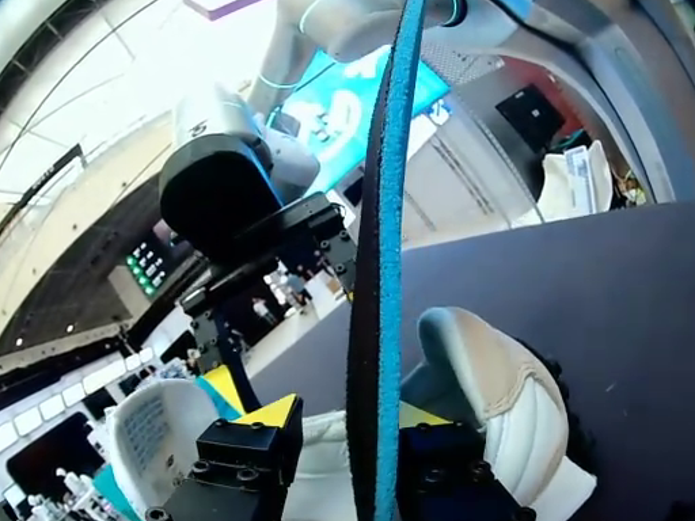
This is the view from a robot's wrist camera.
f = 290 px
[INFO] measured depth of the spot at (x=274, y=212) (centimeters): 19.0
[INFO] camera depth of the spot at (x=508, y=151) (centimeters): 151.6
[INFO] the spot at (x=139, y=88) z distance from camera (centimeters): 339.9
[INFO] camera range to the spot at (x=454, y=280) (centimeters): 45.6
